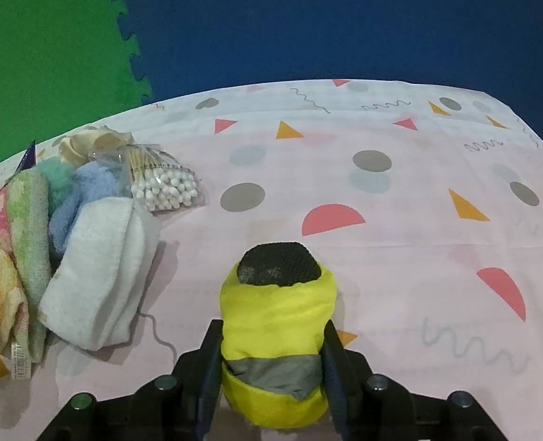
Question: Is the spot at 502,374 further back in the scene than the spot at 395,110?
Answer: No.

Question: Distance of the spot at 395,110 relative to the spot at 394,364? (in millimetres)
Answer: Straight line: 275 mm.

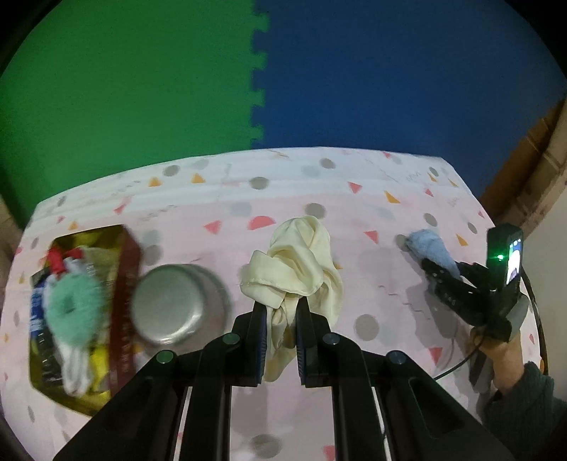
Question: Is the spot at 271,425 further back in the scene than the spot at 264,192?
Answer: No.

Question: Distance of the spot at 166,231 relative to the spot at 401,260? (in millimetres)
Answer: Straight line: 345 mm.

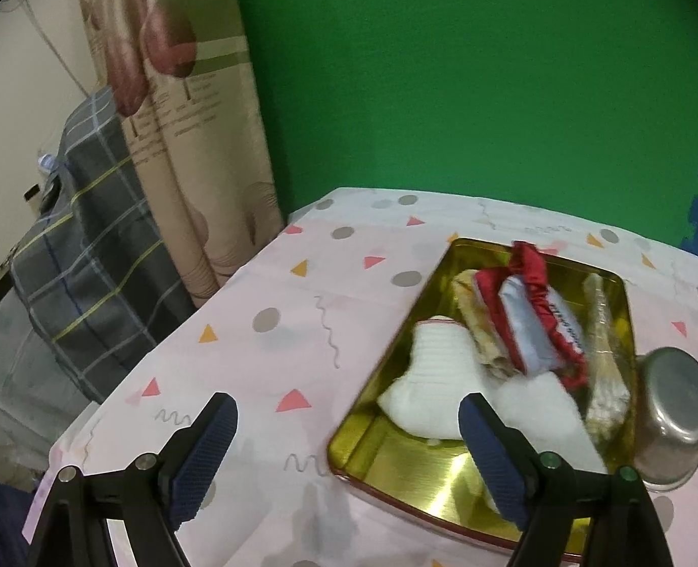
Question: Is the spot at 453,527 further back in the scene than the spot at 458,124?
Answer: No.

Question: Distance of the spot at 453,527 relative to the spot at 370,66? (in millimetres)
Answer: Straight line: 553 mm.

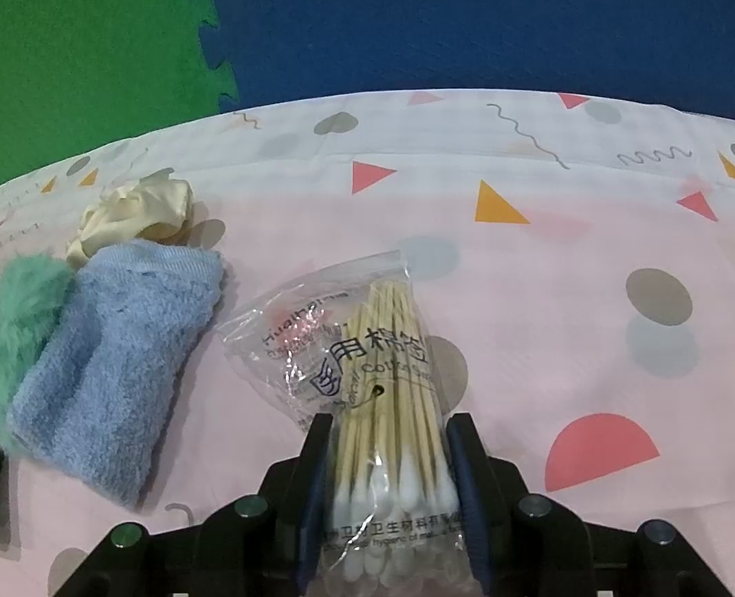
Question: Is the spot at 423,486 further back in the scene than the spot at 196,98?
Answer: No.

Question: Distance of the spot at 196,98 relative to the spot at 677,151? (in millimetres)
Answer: Straight line: 405 mm.

